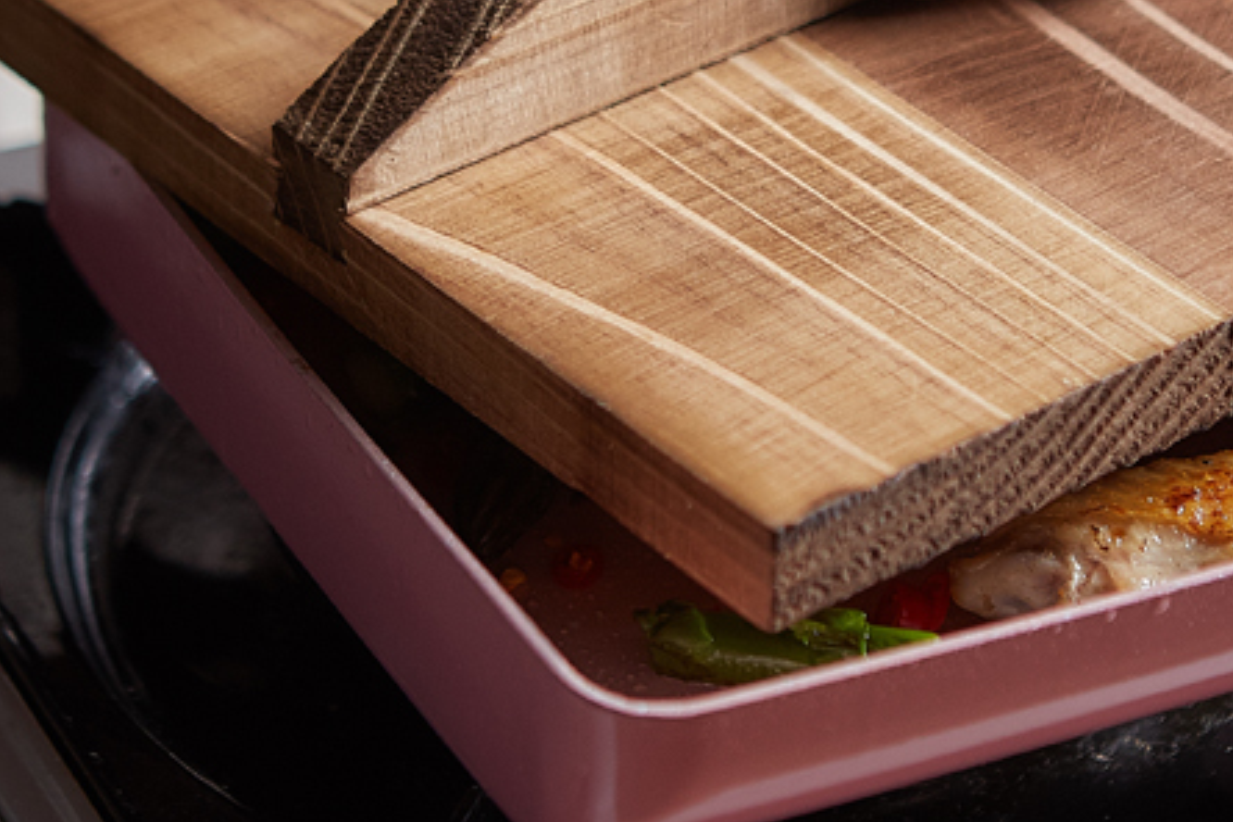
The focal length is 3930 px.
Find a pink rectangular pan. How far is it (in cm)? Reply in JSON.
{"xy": [881, 712], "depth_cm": 46.5}
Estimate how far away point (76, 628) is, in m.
0.566
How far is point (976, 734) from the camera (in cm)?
47.4
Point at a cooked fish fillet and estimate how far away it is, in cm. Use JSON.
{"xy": [1212, 517], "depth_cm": 51.5}
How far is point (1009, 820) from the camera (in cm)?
53.2
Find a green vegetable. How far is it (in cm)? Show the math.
Pixel: (759, 648)
Edges: (651, 642), (931, 637)
Size in the image = sqrt((931 - 651)**2 + (642 - 637)**2) = 280 px
Physical size ~ 3.6 cm
Distance = focal length * physical size / size in the image = 3930 * 3.6 / 280 = 50.5 cm
